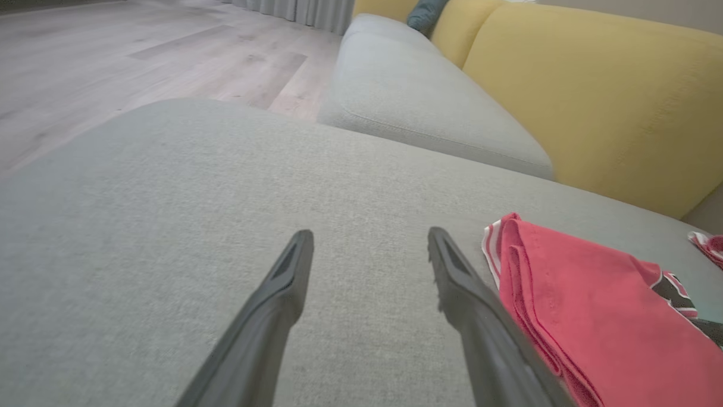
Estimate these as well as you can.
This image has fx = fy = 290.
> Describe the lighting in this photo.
The lighting is soft and fairly even, with no harsh shadows.
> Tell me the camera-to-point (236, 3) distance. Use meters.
approximately 3.203 m
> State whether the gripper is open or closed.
open
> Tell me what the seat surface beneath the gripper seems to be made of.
woven fabric
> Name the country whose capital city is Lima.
Peru
